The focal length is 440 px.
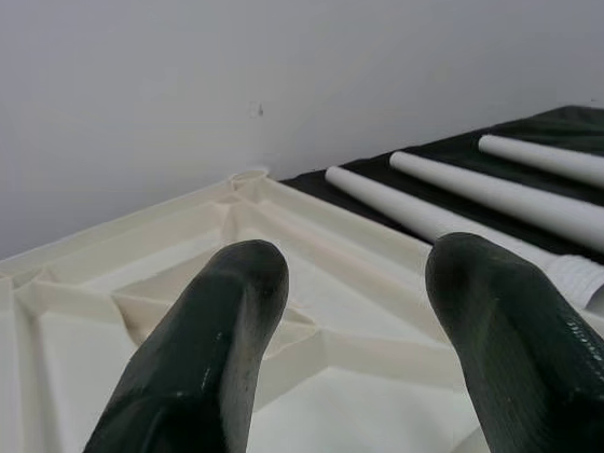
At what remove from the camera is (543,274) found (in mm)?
73

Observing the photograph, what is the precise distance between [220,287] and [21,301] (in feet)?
1.376

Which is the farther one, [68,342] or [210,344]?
[68,342]

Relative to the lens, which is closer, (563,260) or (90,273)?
(563,260)

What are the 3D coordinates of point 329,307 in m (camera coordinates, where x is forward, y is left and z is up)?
(0.344, -0.022, -0.064)

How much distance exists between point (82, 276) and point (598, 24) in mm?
956

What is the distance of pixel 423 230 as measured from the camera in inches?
15.98

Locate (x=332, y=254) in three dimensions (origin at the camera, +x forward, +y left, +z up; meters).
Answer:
(0.400, -0.029, -0.025)

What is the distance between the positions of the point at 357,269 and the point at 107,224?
11.43 inches

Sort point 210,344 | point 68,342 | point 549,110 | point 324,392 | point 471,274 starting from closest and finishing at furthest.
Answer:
point 210,344 → point 471,274 → point 324,392 → point 68,342 → point 549,110

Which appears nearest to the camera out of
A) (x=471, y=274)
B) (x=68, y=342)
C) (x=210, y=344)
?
(x=210, y=344)

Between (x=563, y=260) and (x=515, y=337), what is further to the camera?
(x=563, y=260)

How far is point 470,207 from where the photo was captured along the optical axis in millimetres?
452

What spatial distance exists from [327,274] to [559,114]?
25.75 inches

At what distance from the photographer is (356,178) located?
53.1 cm

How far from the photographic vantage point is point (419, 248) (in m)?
0.355

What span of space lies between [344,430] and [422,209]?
0.775 ft

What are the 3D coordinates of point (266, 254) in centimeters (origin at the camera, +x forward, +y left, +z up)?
(9.8, 0.8, -0.6)

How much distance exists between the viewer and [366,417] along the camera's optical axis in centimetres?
24.8

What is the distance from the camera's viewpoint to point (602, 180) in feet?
1.451

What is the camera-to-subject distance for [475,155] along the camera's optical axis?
24.40 inches

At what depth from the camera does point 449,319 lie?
0.302 feet

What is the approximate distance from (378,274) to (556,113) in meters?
0.650
